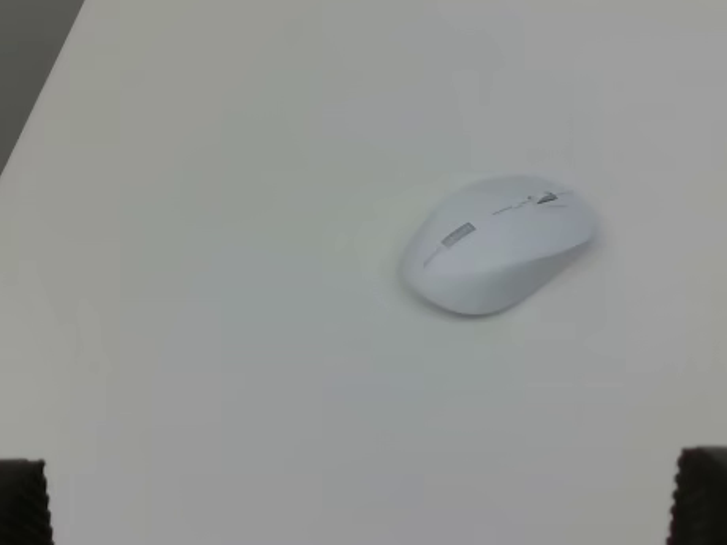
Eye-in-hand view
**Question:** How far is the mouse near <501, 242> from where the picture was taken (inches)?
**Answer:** 17.9 inches from the camera.

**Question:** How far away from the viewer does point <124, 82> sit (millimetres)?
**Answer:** It's roughly 547 millimetres from the lens.

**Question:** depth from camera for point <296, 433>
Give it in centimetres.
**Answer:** Estimated at 40.5 centimetres.

